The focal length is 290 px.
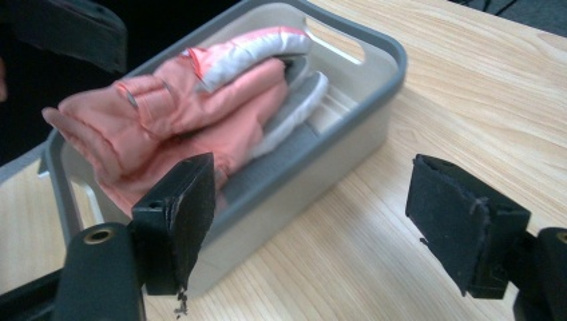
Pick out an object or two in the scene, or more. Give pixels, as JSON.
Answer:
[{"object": "grey rectangular plastic tub", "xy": [364, 100]}]

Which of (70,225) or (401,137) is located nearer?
(70,225)

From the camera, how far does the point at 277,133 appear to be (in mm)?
250

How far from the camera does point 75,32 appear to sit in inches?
4.54

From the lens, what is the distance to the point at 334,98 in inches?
12.12

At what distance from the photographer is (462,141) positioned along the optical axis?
256mm

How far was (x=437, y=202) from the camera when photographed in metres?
0.084

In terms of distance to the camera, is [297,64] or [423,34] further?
[423,34]

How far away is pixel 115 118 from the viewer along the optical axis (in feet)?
0.620

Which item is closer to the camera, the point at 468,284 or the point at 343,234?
the point at 468,284

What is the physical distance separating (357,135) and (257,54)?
9.8 cm

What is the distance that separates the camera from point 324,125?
29.5 centimetres

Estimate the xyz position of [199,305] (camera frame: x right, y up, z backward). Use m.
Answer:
(-0.067, -0.117, -0.233)

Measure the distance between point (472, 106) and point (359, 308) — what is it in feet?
0.691

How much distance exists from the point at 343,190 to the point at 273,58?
0.127m

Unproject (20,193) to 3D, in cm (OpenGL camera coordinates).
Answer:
(-32.1, -4.1, -35.3)

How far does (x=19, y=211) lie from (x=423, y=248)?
0.428m

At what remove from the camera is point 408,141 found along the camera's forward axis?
0.268m
